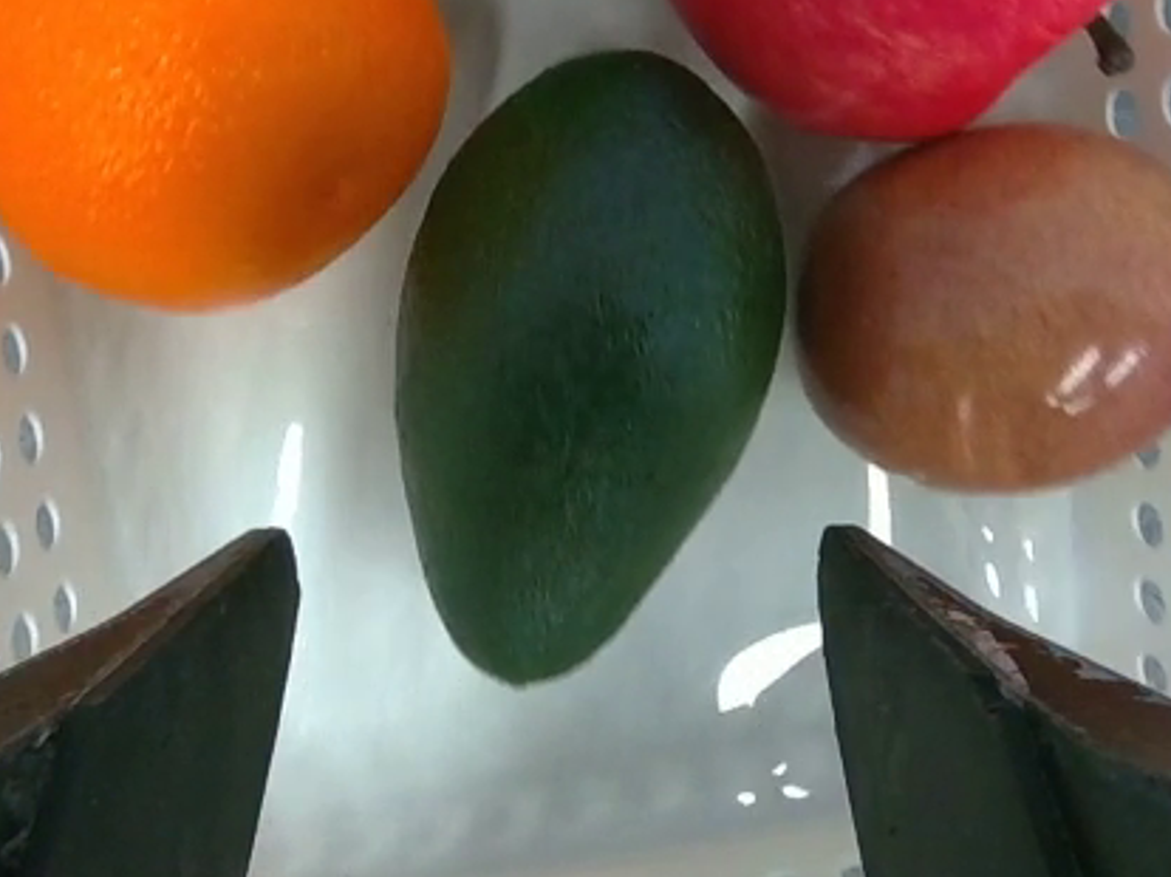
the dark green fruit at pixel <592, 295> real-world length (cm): 9.6
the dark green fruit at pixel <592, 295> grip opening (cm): 5.6
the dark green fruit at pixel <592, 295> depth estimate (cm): 15.4
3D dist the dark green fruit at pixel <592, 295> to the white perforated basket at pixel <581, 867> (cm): 12.7
